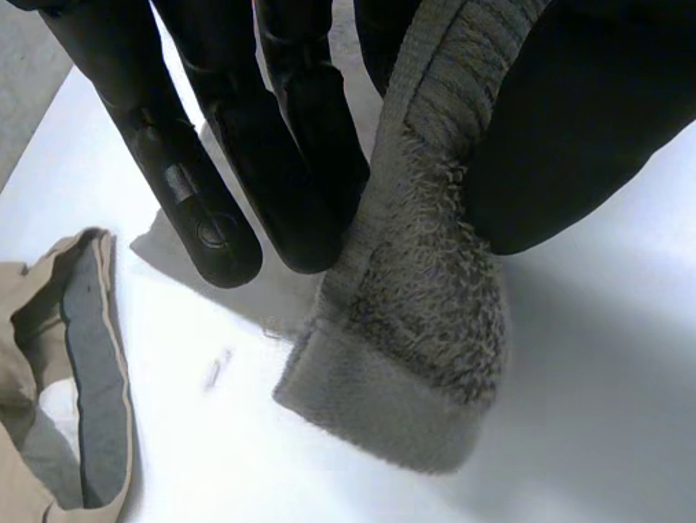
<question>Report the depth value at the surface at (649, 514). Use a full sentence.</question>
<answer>In this image, the depth of the surface at (649, 514) is roughly 182 mm.</answer>
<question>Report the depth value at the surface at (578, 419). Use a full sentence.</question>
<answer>In this image, the depth of the surface at (578, 419) is roughly 201 mm.</answer>
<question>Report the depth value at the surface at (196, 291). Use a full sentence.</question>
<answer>In this image, the depth of the surface at (196, 291) is roughly 337 mm.</answer>
